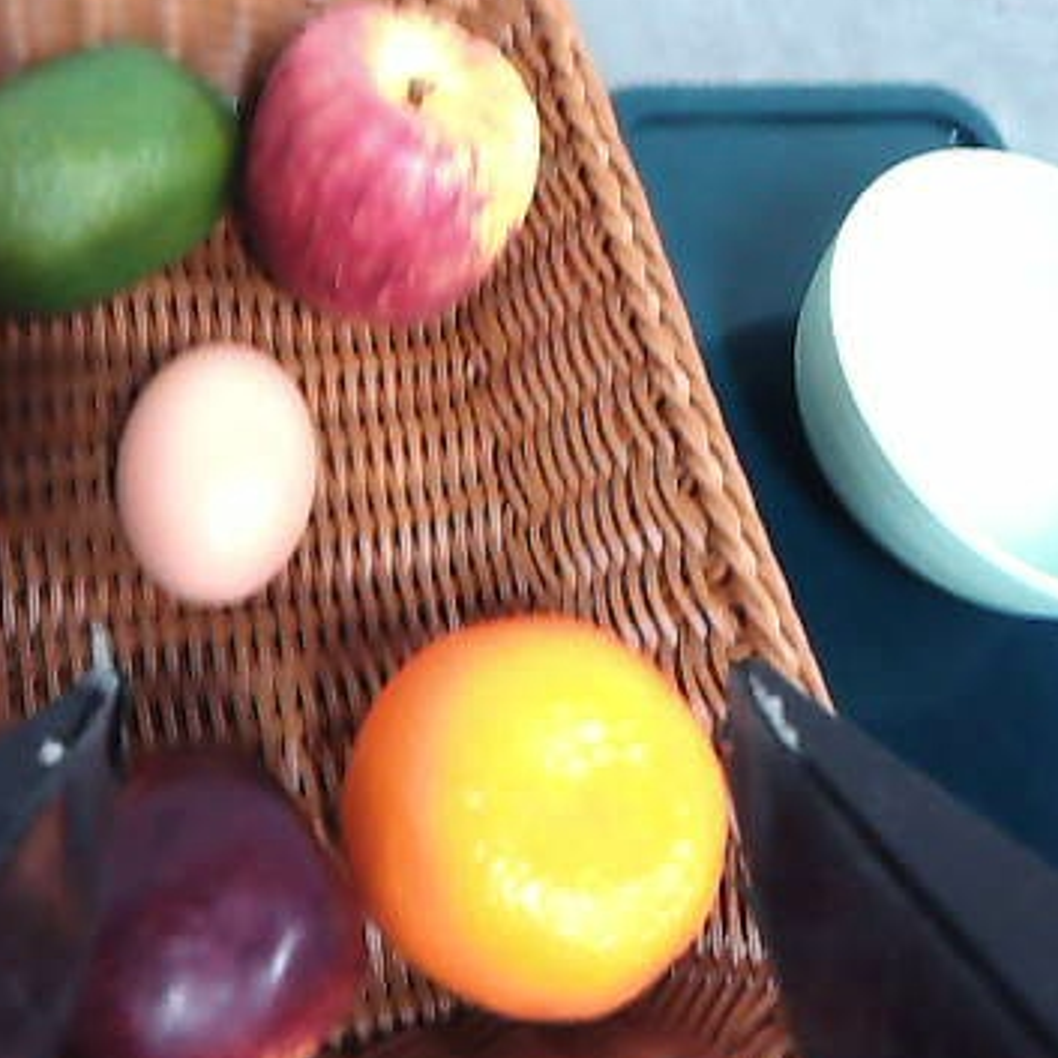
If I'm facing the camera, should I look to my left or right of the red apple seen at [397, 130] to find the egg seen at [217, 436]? right
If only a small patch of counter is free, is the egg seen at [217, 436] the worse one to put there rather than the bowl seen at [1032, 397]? no
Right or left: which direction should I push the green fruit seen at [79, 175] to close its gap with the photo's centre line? right
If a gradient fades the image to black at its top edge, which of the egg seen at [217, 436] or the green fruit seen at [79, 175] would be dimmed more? the green fruit
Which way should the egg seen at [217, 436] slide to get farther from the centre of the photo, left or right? left
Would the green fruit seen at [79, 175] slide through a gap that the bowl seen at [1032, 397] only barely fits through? yes
